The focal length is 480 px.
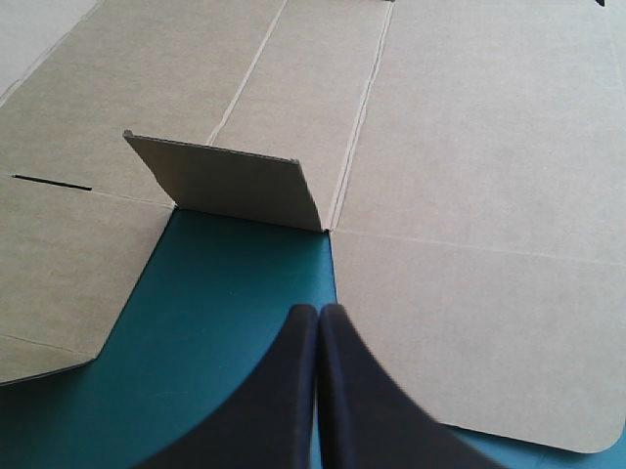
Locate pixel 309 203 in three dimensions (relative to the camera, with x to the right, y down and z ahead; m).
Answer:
(-0.001, -0.005, 0.279)

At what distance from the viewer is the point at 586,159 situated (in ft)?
1.096

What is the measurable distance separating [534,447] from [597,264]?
11.5cm

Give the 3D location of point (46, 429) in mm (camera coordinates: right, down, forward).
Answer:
(-132, 109, 243)

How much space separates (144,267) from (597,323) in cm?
26.2

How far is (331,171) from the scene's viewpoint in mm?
339

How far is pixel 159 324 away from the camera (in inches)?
10.84

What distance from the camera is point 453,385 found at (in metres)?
0.247

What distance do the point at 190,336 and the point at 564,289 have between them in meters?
0.213

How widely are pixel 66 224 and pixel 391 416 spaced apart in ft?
1.007

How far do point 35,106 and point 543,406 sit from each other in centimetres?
41.7

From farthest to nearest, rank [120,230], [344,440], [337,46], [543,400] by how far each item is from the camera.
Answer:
[337,46]
[120,230]
[543,400]
[344,440]

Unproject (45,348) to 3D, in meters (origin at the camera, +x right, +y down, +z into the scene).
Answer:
(-0.148, 0.076, 0.270)

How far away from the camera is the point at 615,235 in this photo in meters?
0.296

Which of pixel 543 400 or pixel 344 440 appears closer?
pixel 344 440

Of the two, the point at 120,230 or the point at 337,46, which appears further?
the point at 337,46

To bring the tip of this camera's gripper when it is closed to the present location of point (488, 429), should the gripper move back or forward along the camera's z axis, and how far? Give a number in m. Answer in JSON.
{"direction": "forward", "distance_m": 0.111}

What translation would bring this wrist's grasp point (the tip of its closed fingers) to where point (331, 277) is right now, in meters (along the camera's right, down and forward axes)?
(0.010, 0.008, 0.168)

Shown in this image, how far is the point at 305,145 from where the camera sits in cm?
35.7

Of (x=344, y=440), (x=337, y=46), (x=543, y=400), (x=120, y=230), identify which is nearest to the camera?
(x=344, y=440)

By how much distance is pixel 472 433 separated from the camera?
0.774 ft

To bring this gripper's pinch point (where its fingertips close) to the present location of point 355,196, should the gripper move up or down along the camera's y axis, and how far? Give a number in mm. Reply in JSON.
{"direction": "up", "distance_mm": 42}

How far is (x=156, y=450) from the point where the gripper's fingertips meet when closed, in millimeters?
160

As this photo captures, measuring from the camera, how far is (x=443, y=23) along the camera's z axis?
44.0cm

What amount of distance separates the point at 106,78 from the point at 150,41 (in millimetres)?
59

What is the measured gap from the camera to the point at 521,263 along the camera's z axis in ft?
0.944

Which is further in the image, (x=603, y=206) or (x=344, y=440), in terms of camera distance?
(x=603, y=206)
